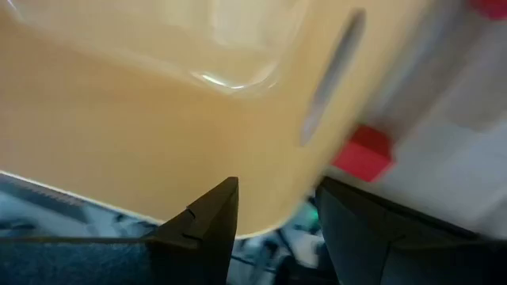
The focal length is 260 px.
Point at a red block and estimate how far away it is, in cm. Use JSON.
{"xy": [363, 152], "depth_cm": 19.2}
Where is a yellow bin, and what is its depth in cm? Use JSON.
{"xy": [158, 103], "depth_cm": 18.5}
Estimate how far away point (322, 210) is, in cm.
9.9
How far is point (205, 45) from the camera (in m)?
0.187
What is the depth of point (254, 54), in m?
0.185
